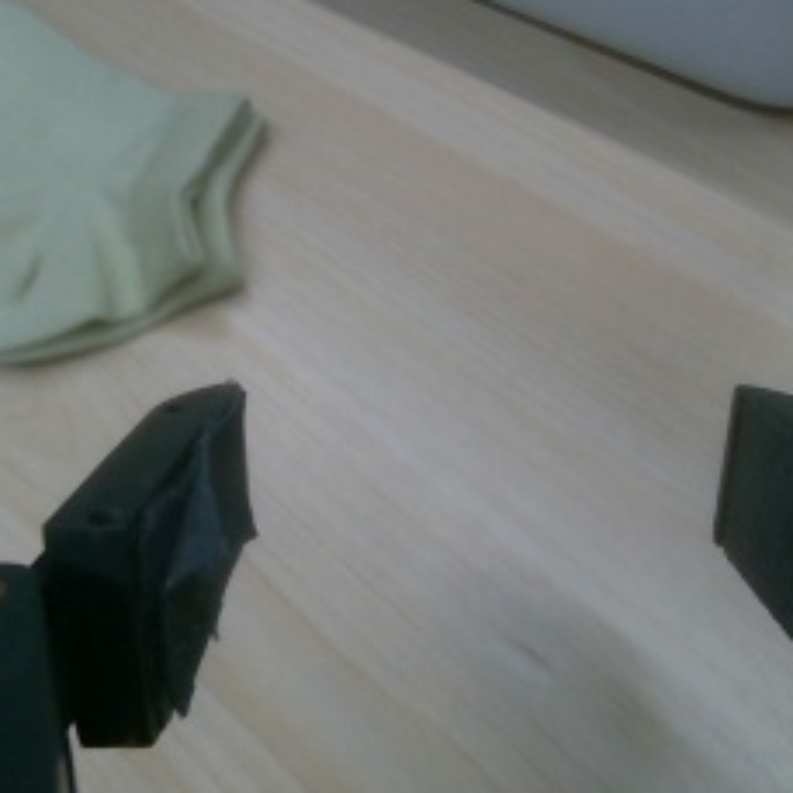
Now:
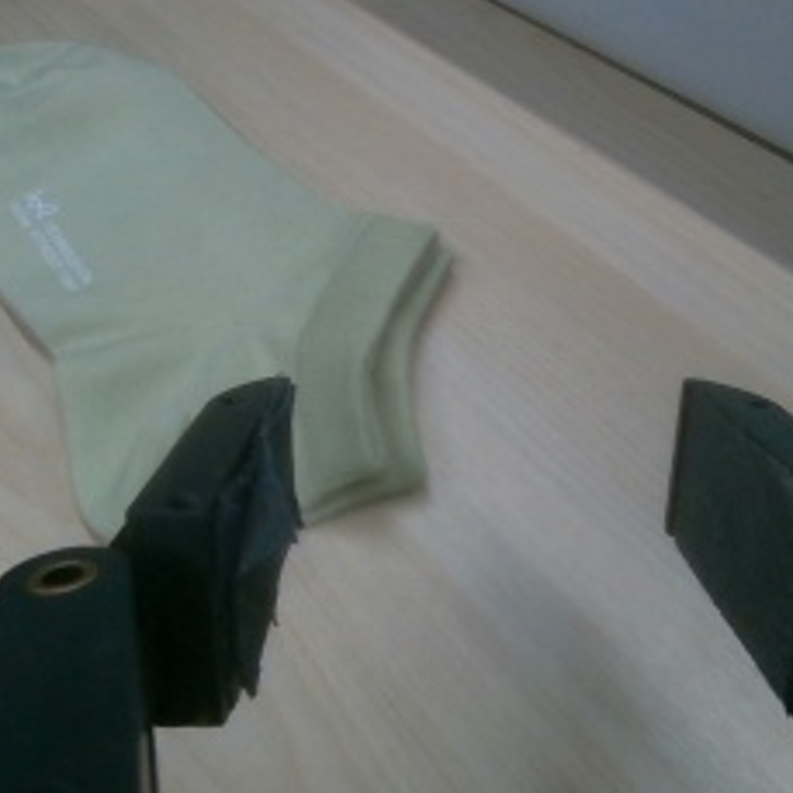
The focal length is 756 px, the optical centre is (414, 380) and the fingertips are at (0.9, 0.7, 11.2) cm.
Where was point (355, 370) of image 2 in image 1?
[175, 196]
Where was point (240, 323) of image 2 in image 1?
[83, 184]
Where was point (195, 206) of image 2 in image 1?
[42, 103]
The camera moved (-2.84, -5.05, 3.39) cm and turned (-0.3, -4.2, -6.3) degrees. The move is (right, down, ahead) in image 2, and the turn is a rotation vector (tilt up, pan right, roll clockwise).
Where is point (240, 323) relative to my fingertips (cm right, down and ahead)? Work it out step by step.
In image 1: (83, 184)
Lens distortion: small
Corrected for the turn = (83, 184) rotated by (0.3, 4.2, 6.3) degrees = (169, 154)
Shift in y = 154 − 323 = -169 px
Pixels from centre = 154 − 380 = -226 px
Depth = (focal length × move down − pixels from centre × move ahead) / shift = (756 × (-5.05) − (-226) × 3.39) / (-169) = (-3817.8 − (-766.14)) / (-169) = -3051.66 / (-169) = 18.1 cm
Right of the camera = (x − centre x) × depth / focal length = (240 − 414) × 18.1 / 756 = -4.2 cm
Down from the camera = (y − centre y) × depth / focal length = (323 − 380) × 18.1 / 756 = -1.4 cm
From the fingertips = (right, down, depth) − fingertips = (-4.2, -1.4, 18.1) − (0.9, 0.7, 11.2) = (-5.1, -2.1, 6.9) cm
Between the fingers? no
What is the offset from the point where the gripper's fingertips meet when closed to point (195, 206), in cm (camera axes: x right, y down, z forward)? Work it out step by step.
In image 1: (42, 103)
Lens distortion: small
Corrected for the turn = (42, 103) rotated by (0.3, 4.2, 6.3) degrees = (139, 72)
Shift in y = 72 − 206 = -134 px
Pixels from centre = 72 − 380 = -308 px
Depth = (focal length × move down − pixels from centre × move ahead) / shift = (756 × (-5.05) − (-308) × 3.39) / (-134) = (-3817.8 − (-1044.12)) / (-134) = -2773.68 / (-134) = 20.7 cm
Right of the camera = (x − centre x) × depth / focal length = (195 − 414) × 20.7 / 756 = -6.0 cm
Down from the camera = (y − centre y) × depth / focal length = (206 − 380) × 20.7 / 756 = -4.8 cm
From the fingertips = (right, down, depth) − fingertips = (-6.0, -4.8, 20.7) − (0.9, 0.7, 11.2) = (-6.9, -5.5, 9.5) cm
Between the fingers? no
